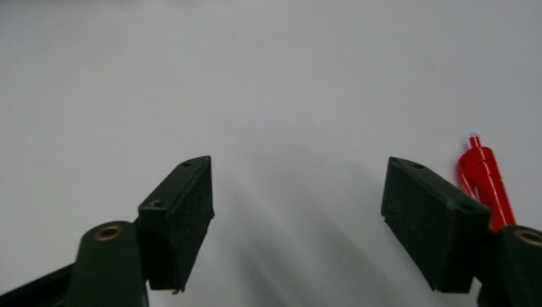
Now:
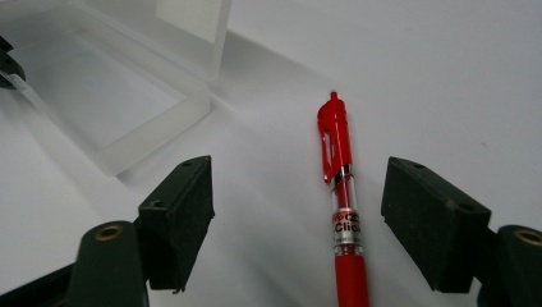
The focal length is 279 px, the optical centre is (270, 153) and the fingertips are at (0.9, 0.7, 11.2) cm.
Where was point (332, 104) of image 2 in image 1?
[479, 152]
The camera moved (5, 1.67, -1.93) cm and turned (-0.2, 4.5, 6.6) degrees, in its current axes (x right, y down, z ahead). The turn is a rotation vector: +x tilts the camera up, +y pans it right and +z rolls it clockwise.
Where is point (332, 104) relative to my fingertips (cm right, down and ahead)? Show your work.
In image 1: (479, 152)
Lens distortion: small
Corrected for the turn = (479, 152) rotated by (0.2, -4.5, -6.6) degrees = (445, 130)
Disparity in x = 445 - 332 = 113 px
Pixels from centre = 445 - 270 = 175 px
Depth = (focal length * move right - pixels from centre * move ahead) / disparity = (279 * 5 - 175 * (-1.93)) / 113 = (1395 - (-337.75)) / 113 = 1732.75 / 113 = 15.3 cm
Right of the camera = (x - centre x) * depth / focal length = (332 - 270) * 15.3 / 279 = 3.4 cm
Down from the camera = (y - centre y) * depth / focal length = (104 - 153) * 15.3 / 279 = -2.7 cm
Offset = (right, down, depth) - fingertips = (3.4, -2.7, 15.3) - (0.9, 0.7, 11.2) = (2.5, -3.4, 4.1) cm
Between the fingers? no
